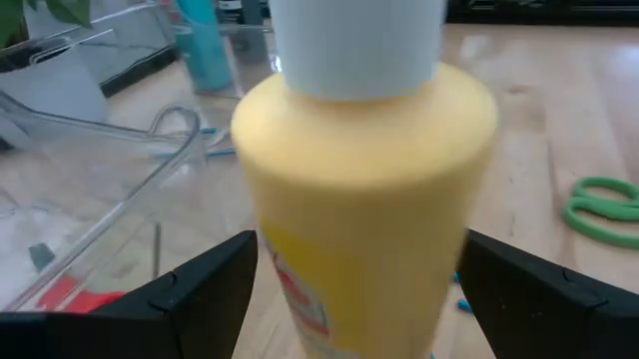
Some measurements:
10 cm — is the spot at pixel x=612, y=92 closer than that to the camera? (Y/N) N
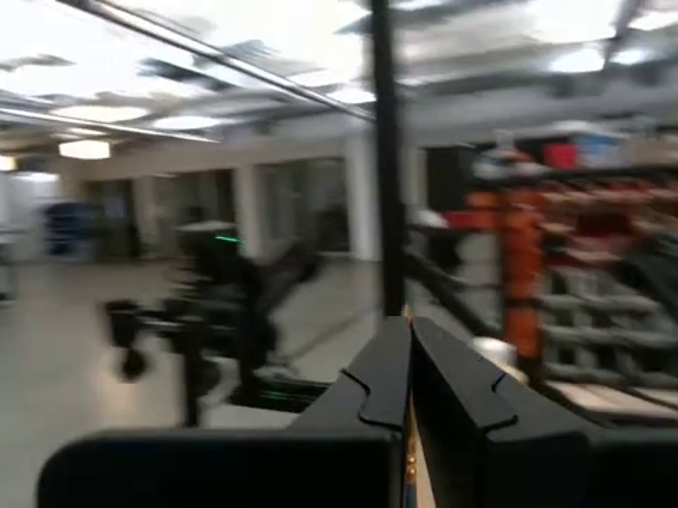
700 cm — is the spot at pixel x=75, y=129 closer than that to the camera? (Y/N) Y
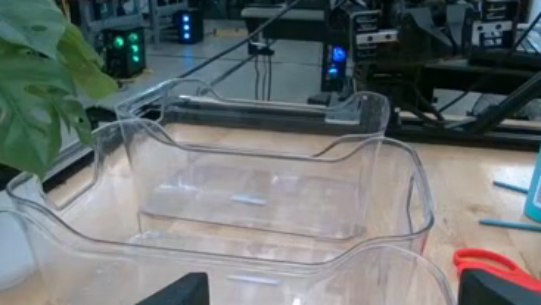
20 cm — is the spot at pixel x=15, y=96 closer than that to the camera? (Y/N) N
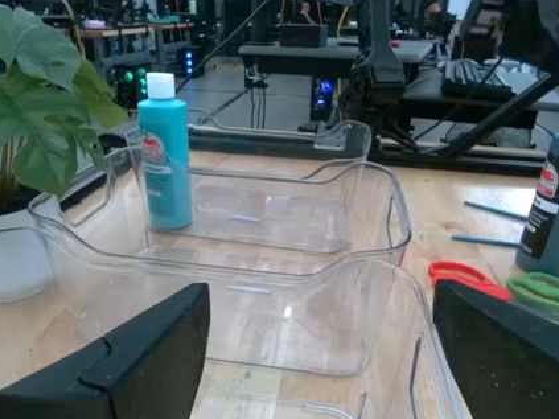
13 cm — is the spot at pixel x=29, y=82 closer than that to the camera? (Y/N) N
